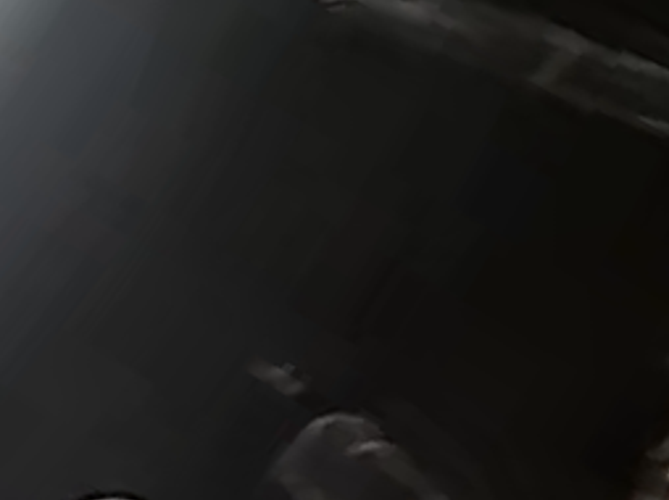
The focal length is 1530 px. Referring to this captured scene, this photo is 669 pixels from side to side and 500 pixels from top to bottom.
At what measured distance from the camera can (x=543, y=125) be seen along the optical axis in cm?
95.4

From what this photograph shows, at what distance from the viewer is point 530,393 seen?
1.01m

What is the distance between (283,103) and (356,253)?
4.27 inches

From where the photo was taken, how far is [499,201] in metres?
0.97

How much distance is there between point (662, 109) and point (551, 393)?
238 millimetres

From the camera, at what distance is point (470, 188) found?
0.97 m

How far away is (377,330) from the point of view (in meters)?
1.00

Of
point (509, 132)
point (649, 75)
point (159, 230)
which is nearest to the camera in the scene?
point (649, 75)

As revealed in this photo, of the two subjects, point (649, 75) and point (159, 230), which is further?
point (159, 230)

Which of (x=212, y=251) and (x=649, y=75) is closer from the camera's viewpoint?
(x=649, y=75)

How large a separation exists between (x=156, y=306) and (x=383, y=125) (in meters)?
0.20

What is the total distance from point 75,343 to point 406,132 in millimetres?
279

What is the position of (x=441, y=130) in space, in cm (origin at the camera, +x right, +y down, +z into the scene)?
(6.7, -7.6, 96.4)

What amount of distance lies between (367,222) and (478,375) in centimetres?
12.6

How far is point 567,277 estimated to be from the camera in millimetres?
995

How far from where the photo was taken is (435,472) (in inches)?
40.27

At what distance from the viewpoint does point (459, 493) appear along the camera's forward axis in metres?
1.02

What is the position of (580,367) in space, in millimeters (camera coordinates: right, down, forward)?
(163, 78, 1012)

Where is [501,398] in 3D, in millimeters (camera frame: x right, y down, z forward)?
(111, 98, 1014)

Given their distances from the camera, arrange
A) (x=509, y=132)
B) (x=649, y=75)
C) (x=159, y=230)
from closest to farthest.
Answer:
(x=649, y=75), (x=509, y=132), (x=159, y=230)

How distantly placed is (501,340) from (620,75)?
22.7 centimetres

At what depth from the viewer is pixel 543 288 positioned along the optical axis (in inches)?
39.29
